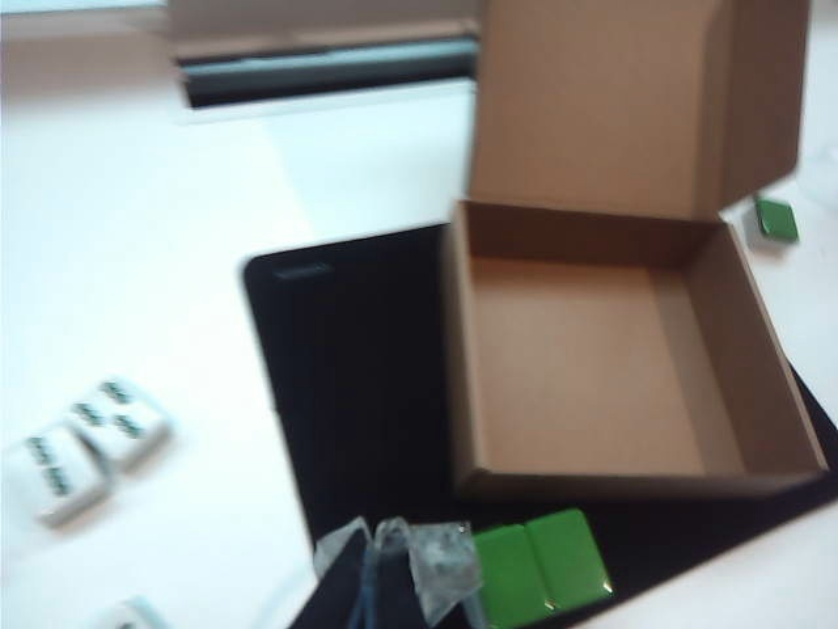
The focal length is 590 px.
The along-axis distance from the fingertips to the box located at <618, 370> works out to 27.8 centimetres.
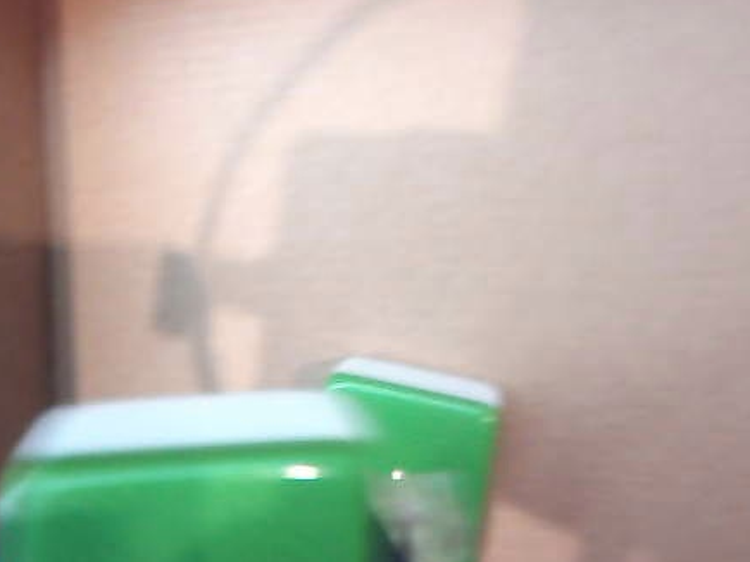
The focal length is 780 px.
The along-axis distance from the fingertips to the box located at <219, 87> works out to 10.2 centimetres.
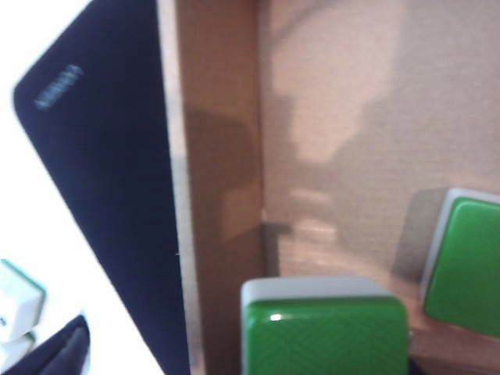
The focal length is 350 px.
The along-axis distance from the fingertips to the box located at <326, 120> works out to 7.4 centimetres.
